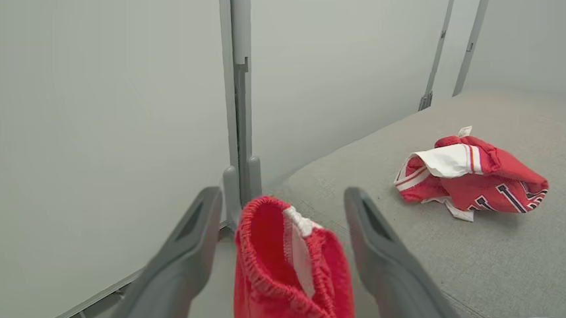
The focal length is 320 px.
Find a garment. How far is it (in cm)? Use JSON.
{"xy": [471, 177], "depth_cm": 44.5}
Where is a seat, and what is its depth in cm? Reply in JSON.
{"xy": [531, 269], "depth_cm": 38.9}
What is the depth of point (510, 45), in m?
1.166
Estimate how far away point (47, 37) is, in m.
0.446
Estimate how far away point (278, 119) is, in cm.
86.7
